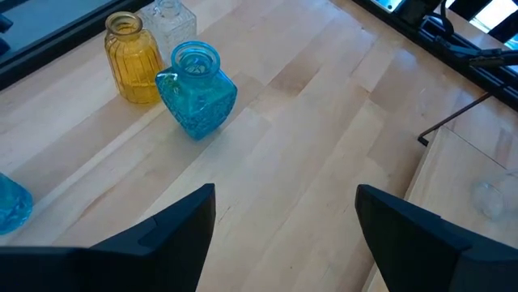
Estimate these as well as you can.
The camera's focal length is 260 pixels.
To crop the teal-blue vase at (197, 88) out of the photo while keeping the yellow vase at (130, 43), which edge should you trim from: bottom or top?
Bottom
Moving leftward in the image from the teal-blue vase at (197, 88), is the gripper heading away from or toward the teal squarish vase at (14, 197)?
Toward
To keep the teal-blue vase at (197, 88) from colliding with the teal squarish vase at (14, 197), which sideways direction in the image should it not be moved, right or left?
Left
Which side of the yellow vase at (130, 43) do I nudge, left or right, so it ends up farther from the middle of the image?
Right
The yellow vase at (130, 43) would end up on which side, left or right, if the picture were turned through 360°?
Left
